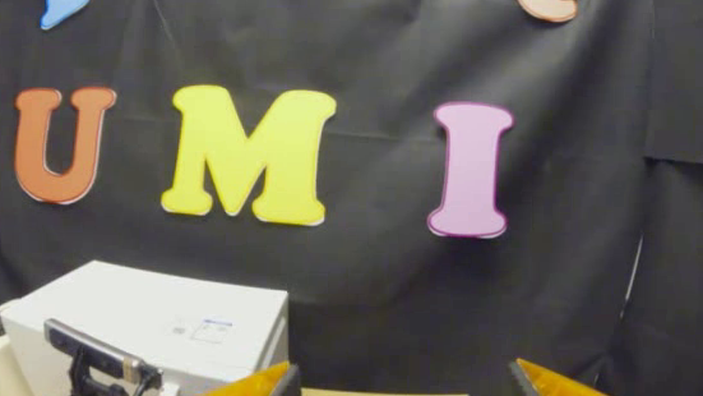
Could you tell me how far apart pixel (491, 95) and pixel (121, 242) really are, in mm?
~878 mm
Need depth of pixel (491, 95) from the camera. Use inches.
~31.0 in
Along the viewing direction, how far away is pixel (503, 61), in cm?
~78.8 cm
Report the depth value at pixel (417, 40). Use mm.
~797 mm
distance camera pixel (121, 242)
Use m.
~0.800 m
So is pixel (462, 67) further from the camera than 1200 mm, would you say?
no
